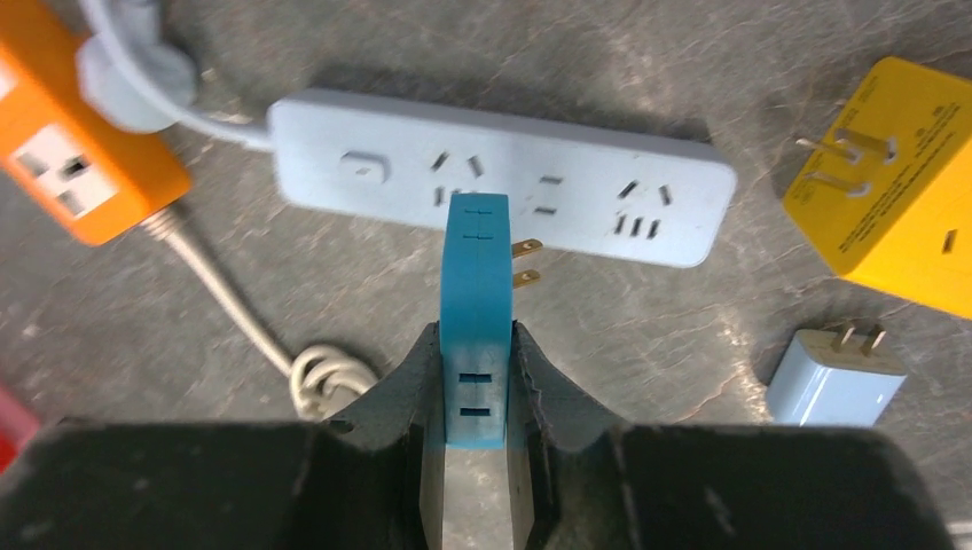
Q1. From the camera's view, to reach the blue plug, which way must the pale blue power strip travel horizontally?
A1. left

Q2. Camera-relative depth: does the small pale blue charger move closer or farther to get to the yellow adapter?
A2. closer

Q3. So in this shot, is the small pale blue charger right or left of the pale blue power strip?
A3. right

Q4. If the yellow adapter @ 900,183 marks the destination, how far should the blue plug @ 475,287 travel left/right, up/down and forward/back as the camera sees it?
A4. right: 123 mm; up: 29 mm; forward: 30 mm

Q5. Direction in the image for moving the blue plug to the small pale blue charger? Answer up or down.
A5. down

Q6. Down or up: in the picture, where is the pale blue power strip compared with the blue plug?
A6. up

